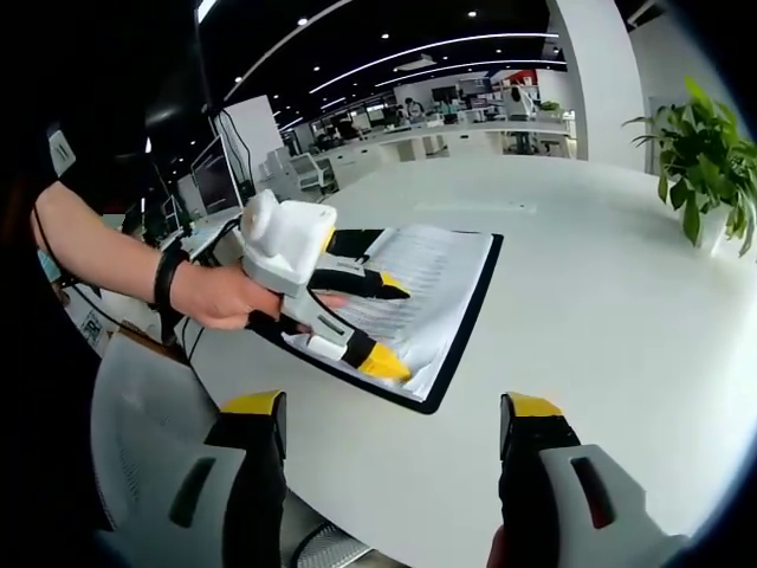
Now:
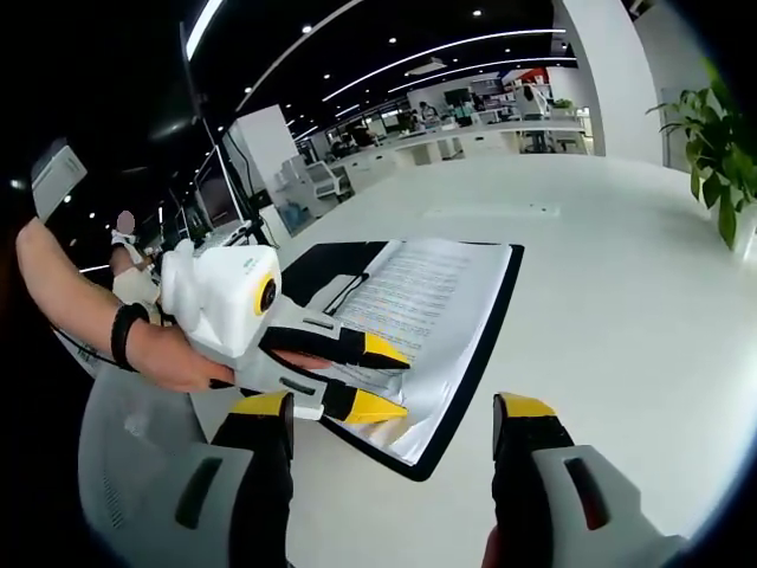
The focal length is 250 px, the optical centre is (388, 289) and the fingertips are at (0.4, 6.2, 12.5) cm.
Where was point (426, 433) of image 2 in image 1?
[430, 377]
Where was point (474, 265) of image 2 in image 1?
[461, 249]
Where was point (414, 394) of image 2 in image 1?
[417, 344]
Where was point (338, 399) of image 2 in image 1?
[360, 343]
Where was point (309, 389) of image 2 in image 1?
[340, 330]
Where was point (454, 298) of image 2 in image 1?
[444, 274]
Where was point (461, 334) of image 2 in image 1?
[452, 300]
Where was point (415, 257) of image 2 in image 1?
[409, 241]
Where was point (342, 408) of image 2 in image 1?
[362, 354]
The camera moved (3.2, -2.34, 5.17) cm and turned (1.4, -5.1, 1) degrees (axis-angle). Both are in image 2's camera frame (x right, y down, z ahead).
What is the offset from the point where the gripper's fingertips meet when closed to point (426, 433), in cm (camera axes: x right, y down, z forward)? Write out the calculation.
Same point in image 1: (430, 377)
Lens distortion: too large to triangulate
Depth by eye ≈ 16.6 cm
Right of the camera ≈ 2.9 cm
Down from the camera ≈ 11.0 cm
From the fingertips = (right, down, depth) − fingertips = (2.9, 11.0, 16.6) − (0.4, 6.2, 12.5) = (2.5, 4.8, 4.1) cm
Would closing now pinch that exact spot? no
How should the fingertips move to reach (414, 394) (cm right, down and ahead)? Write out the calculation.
Same point in image 1: (417, 344)
Lens distortion: too large to triangulate
Depth by eye ≈ 19.0 cm
Right of the camera ≈ 2.1 cm
Down from the camera ≈ 8.6 cm
From the fingertips = (right, down, depth) − fingertips = (2.1, 8.6, 19.0) − (0.4, 6.2, 12.5) = (1.7, 2.4, 6.5) cm
Would closing now pinch that exact spot? no
